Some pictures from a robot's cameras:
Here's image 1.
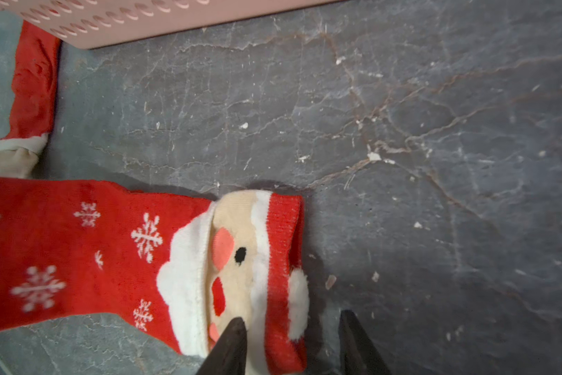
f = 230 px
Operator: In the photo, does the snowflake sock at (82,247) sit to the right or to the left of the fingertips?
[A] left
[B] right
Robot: A
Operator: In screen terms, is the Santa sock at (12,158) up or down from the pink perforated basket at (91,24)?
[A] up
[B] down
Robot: B
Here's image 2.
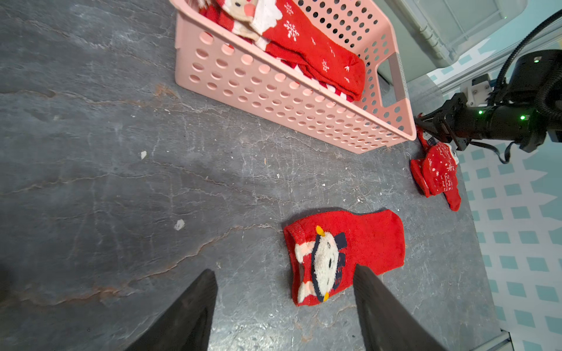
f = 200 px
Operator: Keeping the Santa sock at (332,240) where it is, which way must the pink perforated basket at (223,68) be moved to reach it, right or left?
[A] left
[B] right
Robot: B
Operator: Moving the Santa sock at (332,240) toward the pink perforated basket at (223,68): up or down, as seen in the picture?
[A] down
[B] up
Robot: B
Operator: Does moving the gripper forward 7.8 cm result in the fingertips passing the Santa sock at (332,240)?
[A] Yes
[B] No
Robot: B
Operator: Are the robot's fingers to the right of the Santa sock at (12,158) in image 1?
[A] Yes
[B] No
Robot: A
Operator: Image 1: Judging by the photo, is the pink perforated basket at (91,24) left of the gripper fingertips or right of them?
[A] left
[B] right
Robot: A
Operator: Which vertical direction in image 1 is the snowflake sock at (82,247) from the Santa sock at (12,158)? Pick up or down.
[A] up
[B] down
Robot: B
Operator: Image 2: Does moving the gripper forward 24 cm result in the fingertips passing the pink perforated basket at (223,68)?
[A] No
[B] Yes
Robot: B
